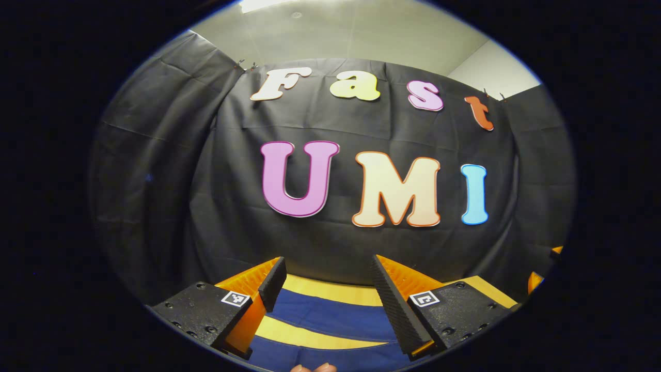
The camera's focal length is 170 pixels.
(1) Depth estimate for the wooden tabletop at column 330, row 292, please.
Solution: 55.5 cm
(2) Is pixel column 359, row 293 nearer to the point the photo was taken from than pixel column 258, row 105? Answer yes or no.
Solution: Yes
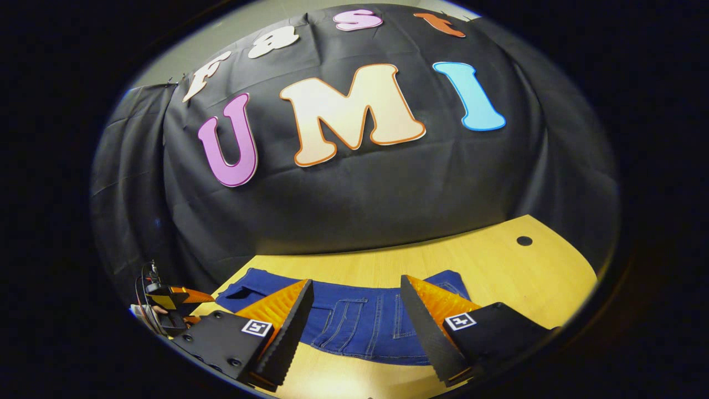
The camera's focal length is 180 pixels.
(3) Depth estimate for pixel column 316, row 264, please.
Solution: 56.4 cm
